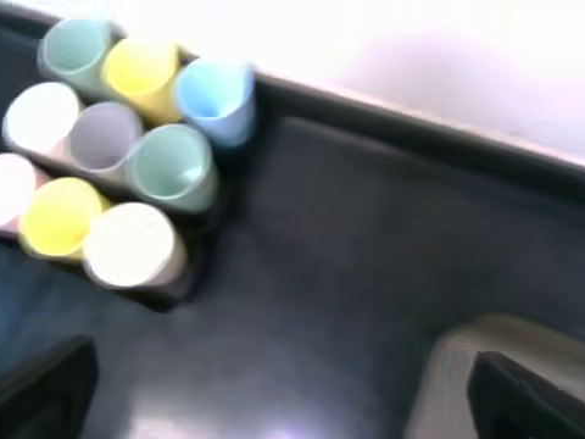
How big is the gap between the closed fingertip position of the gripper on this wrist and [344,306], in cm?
30.0

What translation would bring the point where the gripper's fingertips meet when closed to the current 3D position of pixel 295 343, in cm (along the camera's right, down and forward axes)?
(0.4, 9.0, 28.8)

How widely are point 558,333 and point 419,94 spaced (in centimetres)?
25.1

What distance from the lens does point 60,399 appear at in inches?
3.18

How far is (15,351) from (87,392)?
0.42m

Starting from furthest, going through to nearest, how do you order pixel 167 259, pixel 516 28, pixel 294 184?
1. pixel 294 184
2. pixel 167 259
3. pixel 516 28

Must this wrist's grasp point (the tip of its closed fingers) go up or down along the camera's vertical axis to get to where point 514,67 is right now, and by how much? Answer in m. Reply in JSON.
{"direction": "up", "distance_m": 0.140}

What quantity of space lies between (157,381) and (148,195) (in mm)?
187

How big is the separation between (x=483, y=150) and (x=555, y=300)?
6.10 inches

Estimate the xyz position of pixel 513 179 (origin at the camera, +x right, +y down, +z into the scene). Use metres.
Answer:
(0.218, -0.039, 0.394)

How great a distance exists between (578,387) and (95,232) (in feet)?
1.46

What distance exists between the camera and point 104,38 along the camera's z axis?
387 millimetres

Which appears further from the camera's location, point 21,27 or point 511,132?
point 21,27

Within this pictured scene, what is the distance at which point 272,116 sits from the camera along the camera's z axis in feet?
1.42

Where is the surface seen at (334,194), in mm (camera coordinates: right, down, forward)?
(43, -26, 409)

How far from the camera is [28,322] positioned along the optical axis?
41.7 centimetres

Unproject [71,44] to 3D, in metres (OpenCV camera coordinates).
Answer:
(-0.214, -0.170, 0.381)

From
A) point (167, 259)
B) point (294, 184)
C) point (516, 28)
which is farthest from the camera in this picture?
point (294, 184)

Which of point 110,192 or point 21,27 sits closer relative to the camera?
point 110,192

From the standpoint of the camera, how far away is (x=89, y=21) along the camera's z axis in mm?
385

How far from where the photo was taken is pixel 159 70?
15.13 inches

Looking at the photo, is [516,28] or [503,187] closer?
[516,28]

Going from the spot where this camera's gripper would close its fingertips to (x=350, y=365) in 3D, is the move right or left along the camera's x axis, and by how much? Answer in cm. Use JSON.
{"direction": "right", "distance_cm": 5.6}

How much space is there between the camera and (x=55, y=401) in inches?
3.14

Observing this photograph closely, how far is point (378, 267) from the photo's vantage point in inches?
15.40

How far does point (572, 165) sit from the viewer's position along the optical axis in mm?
368

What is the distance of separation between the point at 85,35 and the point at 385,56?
28.8 cm
